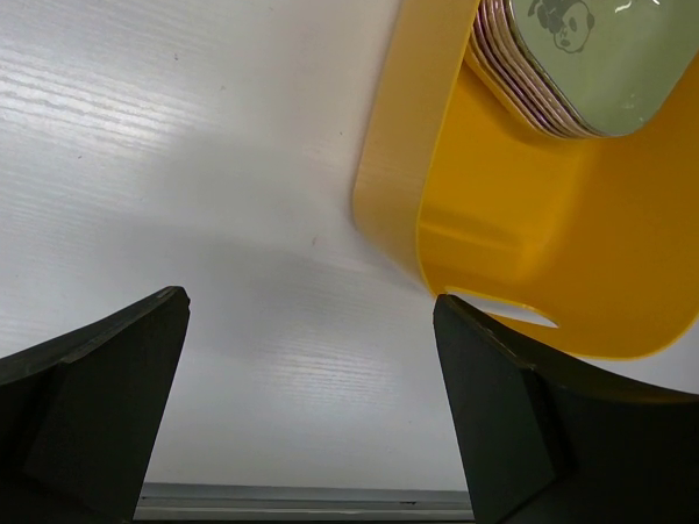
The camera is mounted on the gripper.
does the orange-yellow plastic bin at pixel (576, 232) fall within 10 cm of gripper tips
nope
